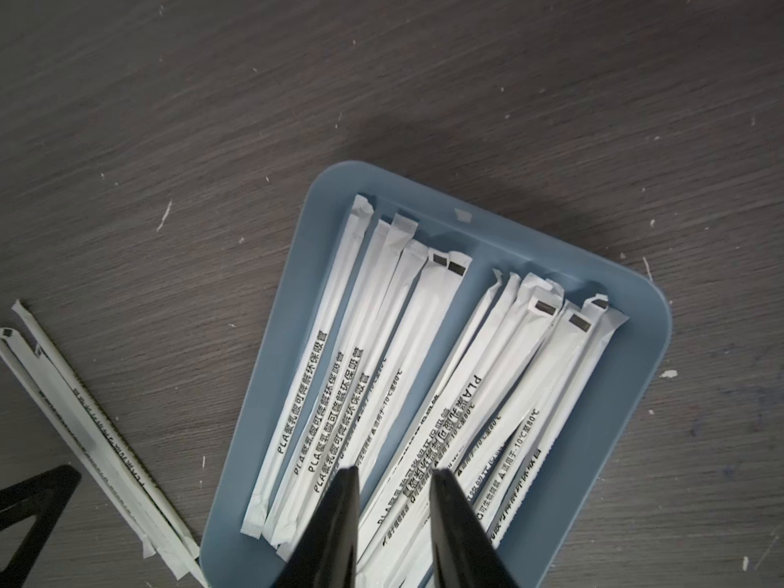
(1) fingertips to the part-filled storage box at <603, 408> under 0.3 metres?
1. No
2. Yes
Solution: 2.
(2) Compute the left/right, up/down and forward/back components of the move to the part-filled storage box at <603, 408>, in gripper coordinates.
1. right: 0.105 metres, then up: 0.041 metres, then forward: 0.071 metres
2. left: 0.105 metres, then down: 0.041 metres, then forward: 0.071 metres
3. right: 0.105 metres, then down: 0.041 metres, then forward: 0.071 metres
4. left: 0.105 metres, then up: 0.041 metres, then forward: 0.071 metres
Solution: 3.
